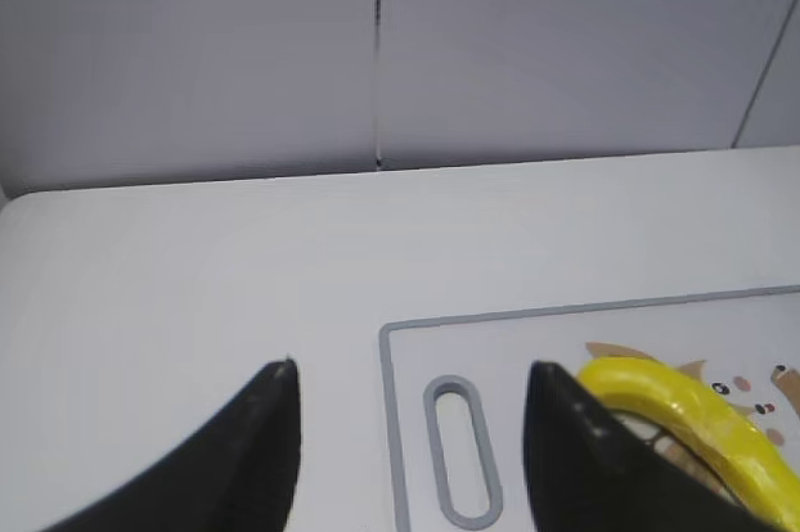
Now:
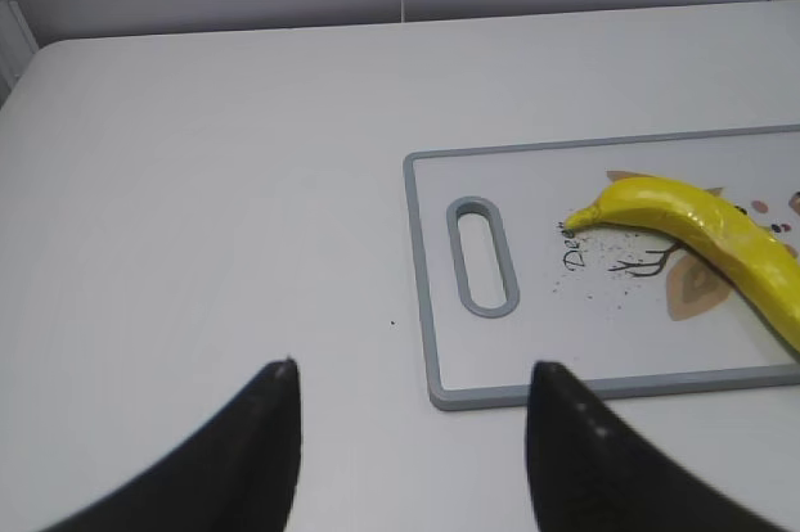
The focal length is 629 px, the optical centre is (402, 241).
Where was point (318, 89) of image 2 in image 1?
[292, 246]
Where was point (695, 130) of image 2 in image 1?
[670, 293]
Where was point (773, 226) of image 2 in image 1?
[757, 407]
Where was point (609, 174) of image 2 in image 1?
[587, 346]
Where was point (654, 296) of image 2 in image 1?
hidden
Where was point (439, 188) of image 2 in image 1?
[416, 364]
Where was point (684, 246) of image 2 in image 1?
[669, 434]
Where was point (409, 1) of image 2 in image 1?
[385, 146]
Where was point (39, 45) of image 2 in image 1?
[7, 198]
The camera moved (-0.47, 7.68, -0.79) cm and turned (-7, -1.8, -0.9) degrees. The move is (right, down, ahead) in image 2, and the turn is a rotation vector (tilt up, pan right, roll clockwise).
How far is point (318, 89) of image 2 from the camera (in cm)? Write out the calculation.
In image 1: (292, 246)
Lens distortion: small
Without the rotation = (292, 246) rotated by (7, 1.8, 0.9) degrees = (312, 167)
Shift in y = 167 − 89 = 78 px
Pixels from centre = 167 − 241 = -74 px
Depth = (focal length × move down − pixels from centre × move ahead) ÷ shift = (629 × 7.68 − (-74) × (-0.79)) ÷ 78 = (4830.72 − 58.46) ÷ 78 = 4772.26 ÷ 78 = 61.2 cm
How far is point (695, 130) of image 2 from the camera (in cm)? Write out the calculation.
In image 1: (670, 293)
Lens distortion: small
Without the rotation = (670, 293) rotated by (7, 1.8, 0.9) degrees = (693, 221)
Shift in y = 221 − 130 = 91 px
Pixels from centre = 221 − 241 = -20 px
Depth = (focal length × move down − pixels from centre × move ahead) ÷ shift = (629 × 7.68 − (-20) × (-0.79)) ÷ 91 = (4830.72 − 15.8) ÷ 91 = 4814.92 ÷ 91 = 52.9 cm
